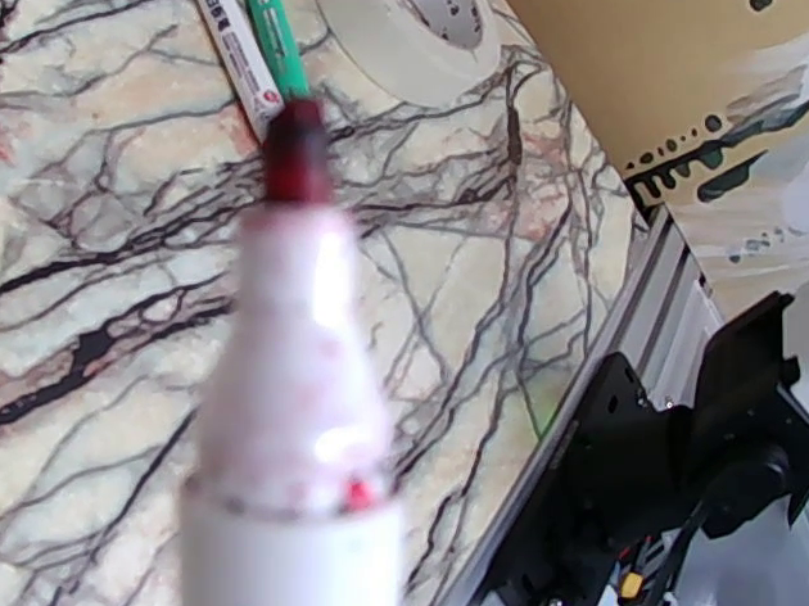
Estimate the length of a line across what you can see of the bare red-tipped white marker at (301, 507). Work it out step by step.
True span ≈ 1.3 cm
Opposite edges: (180, 507), (401, 507)
Span in the image = 401 − 180 = 221 px
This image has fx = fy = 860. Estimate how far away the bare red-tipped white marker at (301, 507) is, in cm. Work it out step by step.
Depth = focal length × true span / span in the image = 860 × 1.3 / 221 = 5.1 cm
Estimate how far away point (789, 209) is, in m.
0.59
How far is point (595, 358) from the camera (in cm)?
48.7
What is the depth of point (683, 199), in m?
0.64
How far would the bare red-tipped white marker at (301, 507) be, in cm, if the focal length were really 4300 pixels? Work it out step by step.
Depth = focal length × true span / span in the image = 4300 × 1.3 / 221 = 25.3 cm
